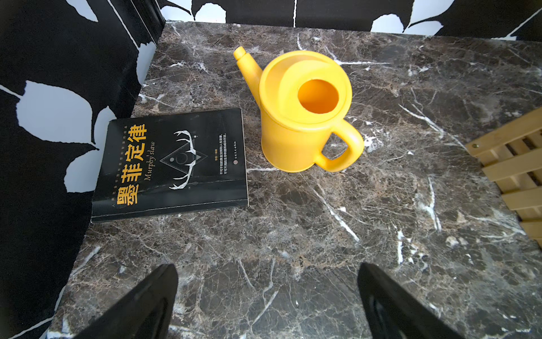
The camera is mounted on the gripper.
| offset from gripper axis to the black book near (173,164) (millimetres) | 134 to the left and 37 down |
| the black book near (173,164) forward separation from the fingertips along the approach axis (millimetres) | 183 |
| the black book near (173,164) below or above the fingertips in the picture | above |
